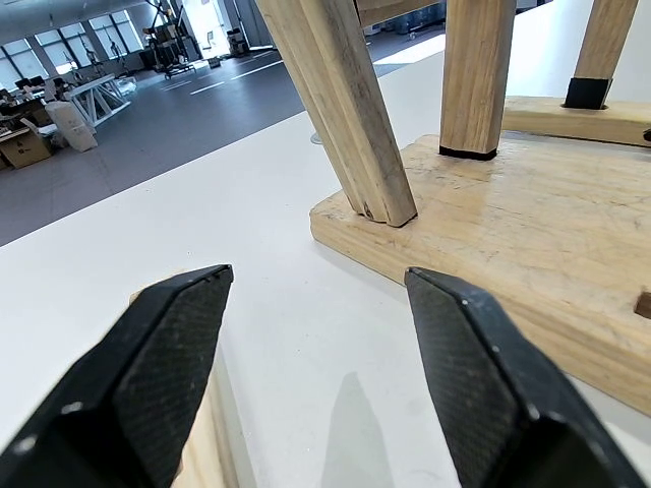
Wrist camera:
1. Estimate the real-world distance between the point at x=281, y=282 and the point at x=465, y=294. A rough figure will do.
Around 145 mm
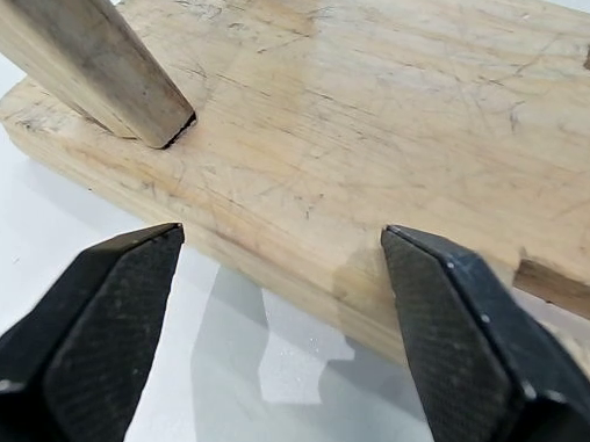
2. Estimate the real-world distance between the point at x=546, y=258 and the point at x=254, y=233. A rough figure will do.
Around 74 mm
